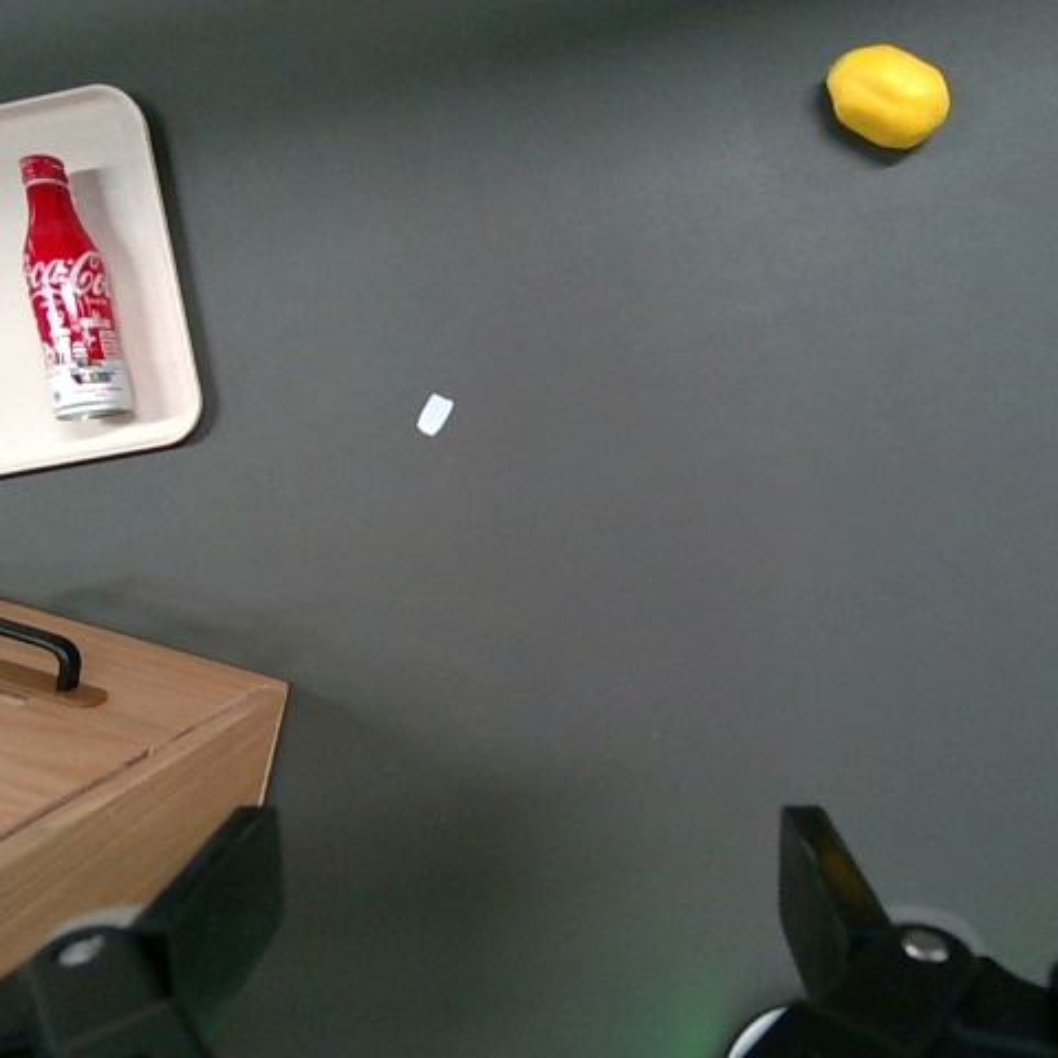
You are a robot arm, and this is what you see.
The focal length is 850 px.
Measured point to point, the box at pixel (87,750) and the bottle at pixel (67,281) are 0.35 m apart.
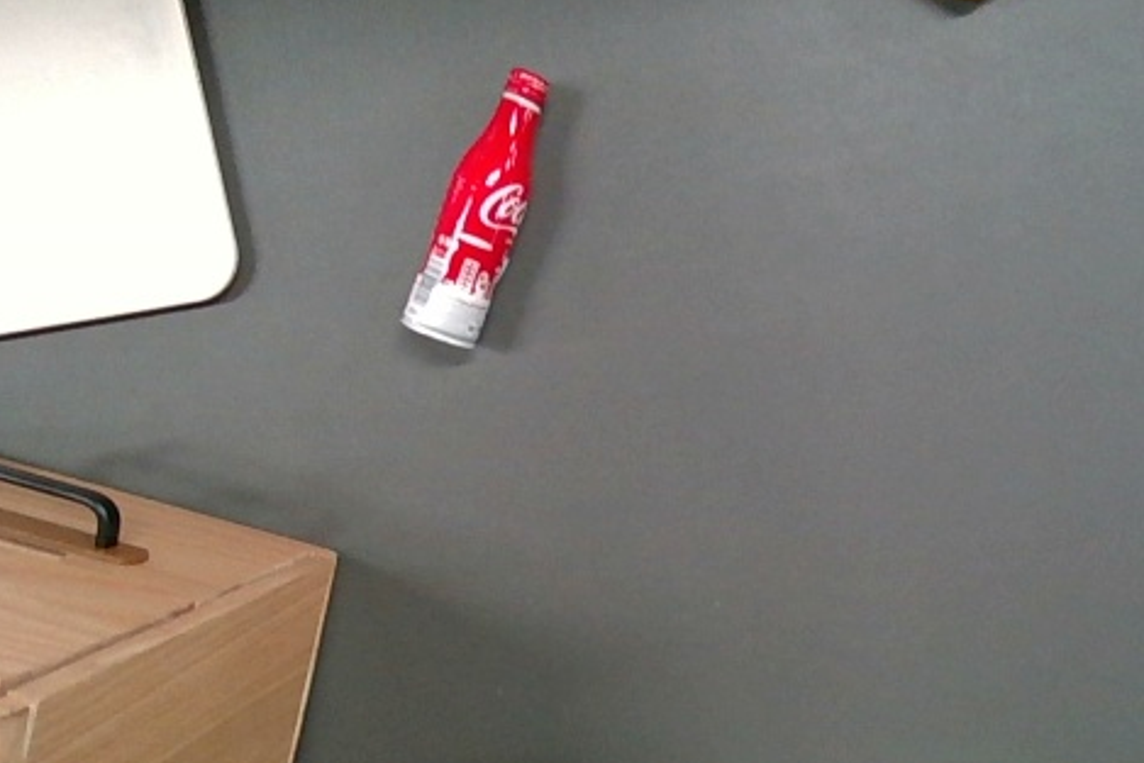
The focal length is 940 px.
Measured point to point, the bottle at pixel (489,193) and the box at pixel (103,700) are 0.37 m apart.
